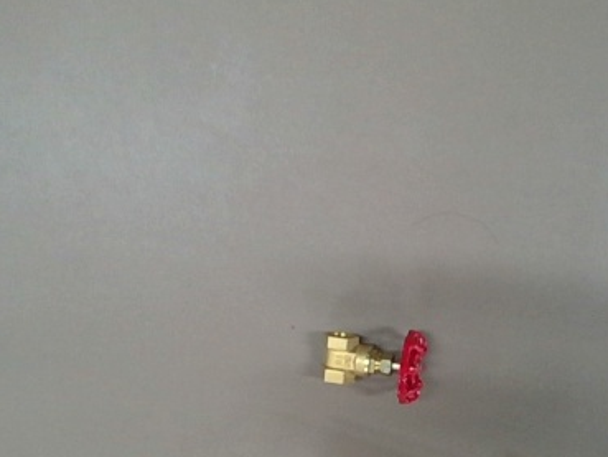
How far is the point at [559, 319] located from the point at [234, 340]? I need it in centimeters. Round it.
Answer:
About 24 centimeters
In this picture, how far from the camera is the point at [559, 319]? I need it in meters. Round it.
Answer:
About 0.47 meters
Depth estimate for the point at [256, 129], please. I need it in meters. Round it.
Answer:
About 0.47 meters
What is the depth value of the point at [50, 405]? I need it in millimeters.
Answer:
About 485 millimeters
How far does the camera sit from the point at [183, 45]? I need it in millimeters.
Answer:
About 474 millimeters
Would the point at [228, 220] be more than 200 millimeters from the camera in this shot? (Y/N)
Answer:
Y
